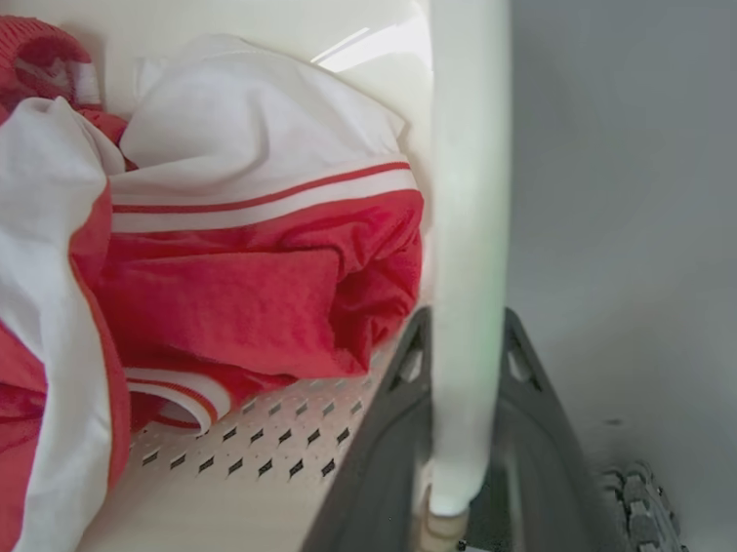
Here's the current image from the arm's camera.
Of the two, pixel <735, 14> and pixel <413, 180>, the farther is pixel <735, 14>.
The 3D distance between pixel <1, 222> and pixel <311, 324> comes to 10.4cm.
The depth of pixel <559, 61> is 36.2cm.
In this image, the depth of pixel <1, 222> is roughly 17.2cm.
